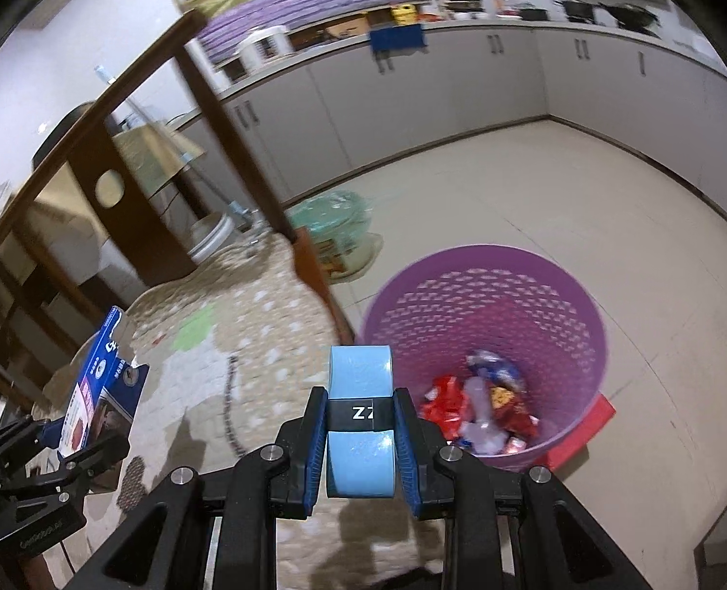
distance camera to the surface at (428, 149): 160.8 centimeters
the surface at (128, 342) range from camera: 15.8 centimeters
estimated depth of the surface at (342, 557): 12.3 centimeters
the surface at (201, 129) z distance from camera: 116.4 centimeters
